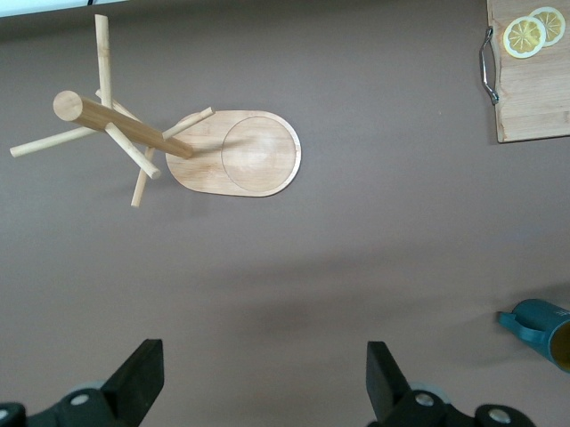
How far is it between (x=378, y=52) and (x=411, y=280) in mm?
371

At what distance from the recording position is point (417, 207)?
21.89 inches

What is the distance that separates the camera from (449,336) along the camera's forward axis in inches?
22.30

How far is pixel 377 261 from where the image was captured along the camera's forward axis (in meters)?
0.564

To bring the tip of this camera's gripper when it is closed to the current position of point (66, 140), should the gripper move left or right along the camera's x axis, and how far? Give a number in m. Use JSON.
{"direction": "left", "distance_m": 0.206}

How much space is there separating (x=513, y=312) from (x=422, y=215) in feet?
0.713

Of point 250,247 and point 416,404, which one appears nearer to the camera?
point 416,404

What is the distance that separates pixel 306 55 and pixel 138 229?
39.6 centimetres

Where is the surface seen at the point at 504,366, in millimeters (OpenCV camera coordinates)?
(359, 248, 566)

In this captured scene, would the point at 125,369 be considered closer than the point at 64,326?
Yes

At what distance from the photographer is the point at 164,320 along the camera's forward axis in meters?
0.585

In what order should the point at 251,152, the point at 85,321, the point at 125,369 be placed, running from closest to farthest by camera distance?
the point at 125,369, the point at 251,152, the point at 85,321

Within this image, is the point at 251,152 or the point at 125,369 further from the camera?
the point at 251,152

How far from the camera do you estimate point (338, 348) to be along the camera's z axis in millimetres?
575

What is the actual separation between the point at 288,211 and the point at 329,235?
78mm

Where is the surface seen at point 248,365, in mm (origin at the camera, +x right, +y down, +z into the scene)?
(-67, 251, 584)

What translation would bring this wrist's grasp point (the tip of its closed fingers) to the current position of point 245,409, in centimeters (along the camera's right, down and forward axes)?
(-6.2, 26.8, 42.4)

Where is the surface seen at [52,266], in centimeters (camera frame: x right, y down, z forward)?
(-40.4, 8.4, 58.7)

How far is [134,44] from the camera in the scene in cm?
55.9

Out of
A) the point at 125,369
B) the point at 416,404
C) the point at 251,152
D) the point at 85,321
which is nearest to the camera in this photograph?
the point at 416,404

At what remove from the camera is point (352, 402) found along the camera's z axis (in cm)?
58.0

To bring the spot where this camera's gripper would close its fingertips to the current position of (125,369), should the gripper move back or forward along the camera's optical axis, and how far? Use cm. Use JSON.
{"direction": "back", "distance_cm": 4.2}

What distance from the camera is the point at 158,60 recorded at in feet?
1.834

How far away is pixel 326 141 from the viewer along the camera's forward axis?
1.823 ft

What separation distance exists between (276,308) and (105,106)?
1.284 ft

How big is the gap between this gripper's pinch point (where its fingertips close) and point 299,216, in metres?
0.407

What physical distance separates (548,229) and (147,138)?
2.009 ft
